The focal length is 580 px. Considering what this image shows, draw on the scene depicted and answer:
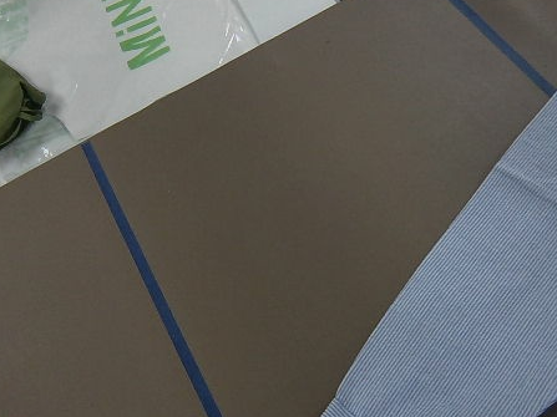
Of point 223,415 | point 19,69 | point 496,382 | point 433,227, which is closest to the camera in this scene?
point 496,382

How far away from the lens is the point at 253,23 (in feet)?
2.525

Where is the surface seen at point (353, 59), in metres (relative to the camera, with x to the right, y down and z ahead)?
(0.075, -0.150, 0.585)

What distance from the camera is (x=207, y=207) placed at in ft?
1.764

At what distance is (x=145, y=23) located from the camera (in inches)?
31.57

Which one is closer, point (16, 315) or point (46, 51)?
point (16, 315)

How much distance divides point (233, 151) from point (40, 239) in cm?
19.9

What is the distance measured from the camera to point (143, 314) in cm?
50.1

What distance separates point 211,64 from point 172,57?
0.181 ft

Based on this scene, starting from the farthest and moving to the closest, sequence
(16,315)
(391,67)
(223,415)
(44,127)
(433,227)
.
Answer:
(44,127)
(391,67)
(16,315)
(433,227)
(223,415)

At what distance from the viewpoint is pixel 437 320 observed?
1.471 feet

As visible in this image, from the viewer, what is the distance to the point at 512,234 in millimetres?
470

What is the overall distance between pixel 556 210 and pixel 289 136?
0.809 feet

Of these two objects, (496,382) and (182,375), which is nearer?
(496,382)

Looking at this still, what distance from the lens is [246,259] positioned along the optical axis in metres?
0.506

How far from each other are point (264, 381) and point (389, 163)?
8.70 inches

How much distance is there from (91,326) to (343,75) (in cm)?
33.3

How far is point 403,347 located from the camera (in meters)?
0.445

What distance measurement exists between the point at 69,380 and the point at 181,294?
0.115m

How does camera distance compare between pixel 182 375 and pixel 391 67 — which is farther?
pixel 391 67

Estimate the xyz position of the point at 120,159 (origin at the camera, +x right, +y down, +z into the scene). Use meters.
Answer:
(-0.155, -0.047, 0.580)

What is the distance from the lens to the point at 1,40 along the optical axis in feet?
2.734

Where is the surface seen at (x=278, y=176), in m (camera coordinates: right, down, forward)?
(0.000, -0.030, 0.539)
